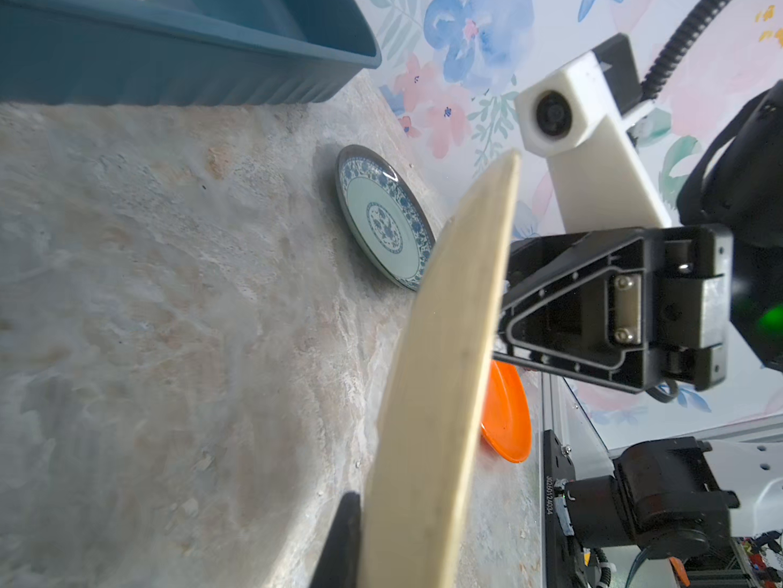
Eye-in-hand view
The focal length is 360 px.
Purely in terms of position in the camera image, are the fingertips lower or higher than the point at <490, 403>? lower
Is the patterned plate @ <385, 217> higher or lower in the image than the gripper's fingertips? higher
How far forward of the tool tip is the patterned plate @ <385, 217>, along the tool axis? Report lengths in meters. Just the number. 0.297
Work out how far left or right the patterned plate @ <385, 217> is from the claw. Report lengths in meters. 0.002 right
